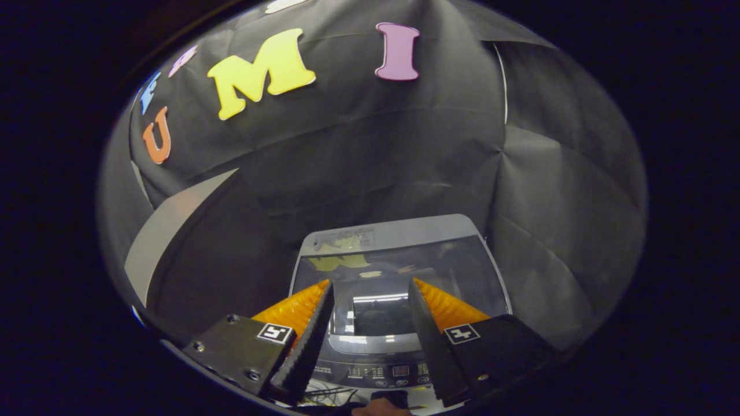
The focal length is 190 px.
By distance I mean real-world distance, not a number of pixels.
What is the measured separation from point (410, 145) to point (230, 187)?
55.8 centimetres

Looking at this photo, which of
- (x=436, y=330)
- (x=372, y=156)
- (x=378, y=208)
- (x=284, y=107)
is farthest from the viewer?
(x=378, y=208)

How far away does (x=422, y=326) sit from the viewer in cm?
9.4

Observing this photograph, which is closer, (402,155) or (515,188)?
(515,188)

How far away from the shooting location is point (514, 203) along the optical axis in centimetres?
48.7

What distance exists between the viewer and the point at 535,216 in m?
0.41

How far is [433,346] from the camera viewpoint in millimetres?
67

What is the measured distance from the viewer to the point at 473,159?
1.841ft

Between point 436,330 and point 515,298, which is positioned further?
point 515,298

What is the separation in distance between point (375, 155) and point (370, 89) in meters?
0.26

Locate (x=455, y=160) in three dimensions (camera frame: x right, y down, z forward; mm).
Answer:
(286, -222, 604)

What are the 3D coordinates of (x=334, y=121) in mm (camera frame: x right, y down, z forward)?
(-125, -333, 505)

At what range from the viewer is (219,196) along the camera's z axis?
0.722ft

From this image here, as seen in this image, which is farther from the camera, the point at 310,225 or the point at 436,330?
the point at 310,225

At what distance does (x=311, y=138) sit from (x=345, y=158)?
14.3 cm

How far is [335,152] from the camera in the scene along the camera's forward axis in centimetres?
59.3

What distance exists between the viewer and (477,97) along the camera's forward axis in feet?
1.36

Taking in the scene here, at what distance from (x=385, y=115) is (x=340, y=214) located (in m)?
0.50

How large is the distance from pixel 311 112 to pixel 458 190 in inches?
23.75

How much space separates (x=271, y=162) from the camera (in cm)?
57.2

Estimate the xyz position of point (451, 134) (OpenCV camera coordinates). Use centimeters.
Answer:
(25.7, -31.3, 54.6)

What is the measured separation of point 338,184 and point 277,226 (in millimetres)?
410

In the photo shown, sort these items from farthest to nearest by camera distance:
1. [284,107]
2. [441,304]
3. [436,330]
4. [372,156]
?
[372,156]
[284,107]
[441,304]
[436,330]
